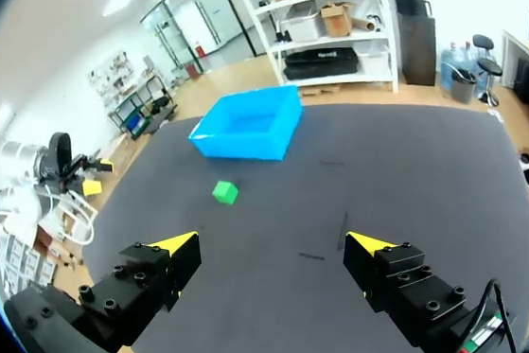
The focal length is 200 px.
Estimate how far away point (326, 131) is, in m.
0.40
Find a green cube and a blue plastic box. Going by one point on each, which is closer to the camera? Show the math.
Green cube: at (225, 192), depth ~ 34.1 cm
Blue plastic box: at (250, 125), depth ~ 50.1 cm
Depths: 34.1 < 50.1
Answer: green cube
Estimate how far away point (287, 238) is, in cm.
27.9
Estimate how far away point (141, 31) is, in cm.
314.4
